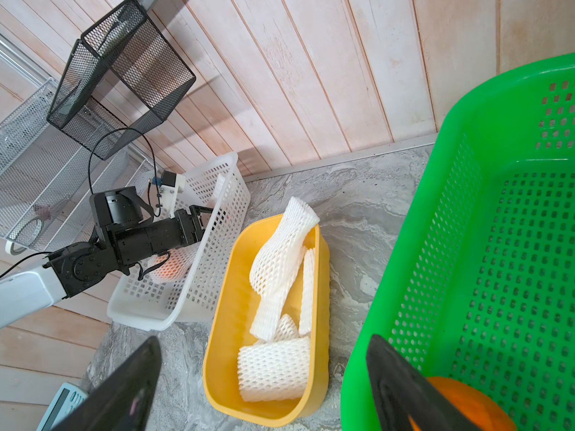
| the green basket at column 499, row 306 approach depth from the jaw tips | 10.3 centimetres |
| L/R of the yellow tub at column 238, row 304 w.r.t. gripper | left |
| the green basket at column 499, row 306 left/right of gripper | right |
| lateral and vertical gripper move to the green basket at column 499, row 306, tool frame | right by 21.5 centimetres, down by 8.4 centimetres |
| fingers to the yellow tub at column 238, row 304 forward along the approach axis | 22.0 centimetres |
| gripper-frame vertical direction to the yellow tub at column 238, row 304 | down |
